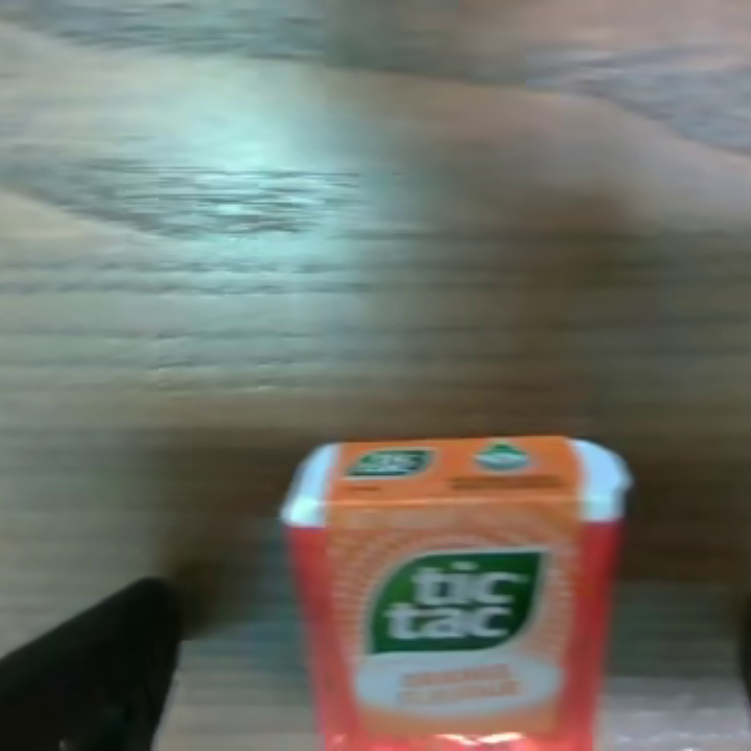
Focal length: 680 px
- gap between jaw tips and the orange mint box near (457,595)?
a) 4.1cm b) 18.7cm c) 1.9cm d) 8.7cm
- c)
